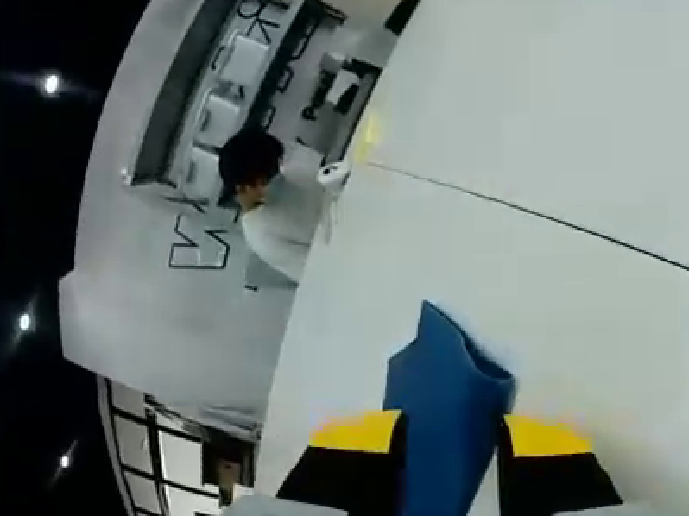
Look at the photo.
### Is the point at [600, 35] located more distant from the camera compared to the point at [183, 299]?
no

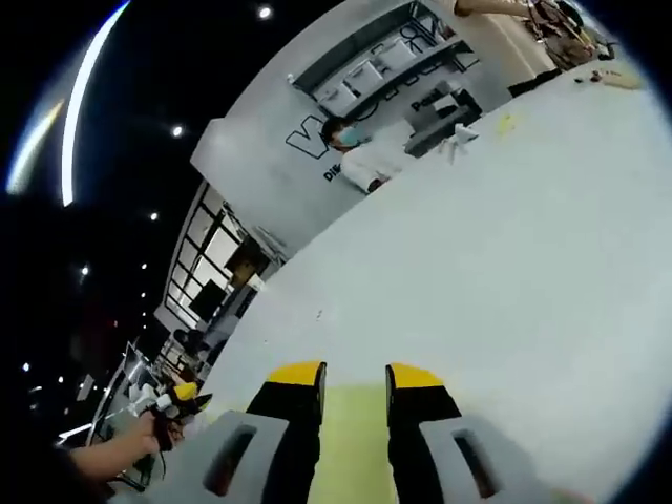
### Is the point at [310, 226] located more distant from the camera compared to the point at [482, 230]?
yes

